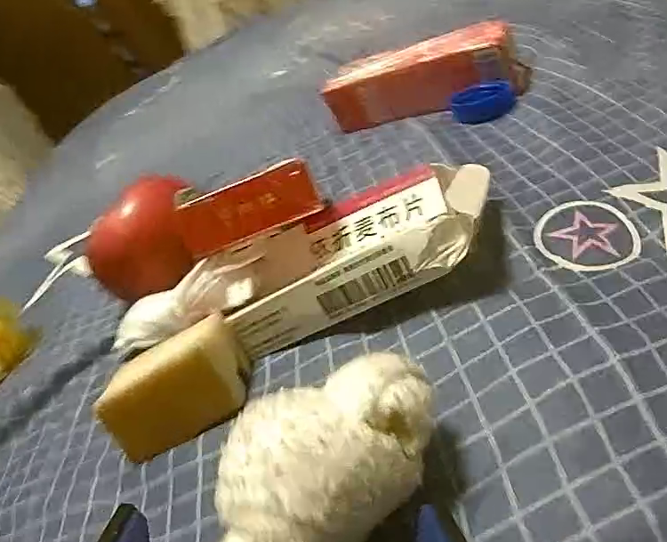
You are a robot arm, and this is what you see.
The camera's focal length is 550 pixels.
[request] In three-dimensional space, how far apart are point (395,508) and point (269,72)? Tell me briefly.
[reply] approx 0.592 meters
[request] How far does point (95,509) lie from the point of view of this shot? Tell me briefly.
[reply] Maybe 0.172 meters.
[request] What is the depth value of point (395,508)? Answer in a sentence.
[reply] The depth is 0.124 meters.
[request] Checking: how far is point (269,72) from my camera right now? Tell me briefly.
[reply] About 0.628 meters from the camera.
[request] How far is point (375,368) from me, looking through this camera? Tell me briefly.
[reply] Around 0.122 meters.
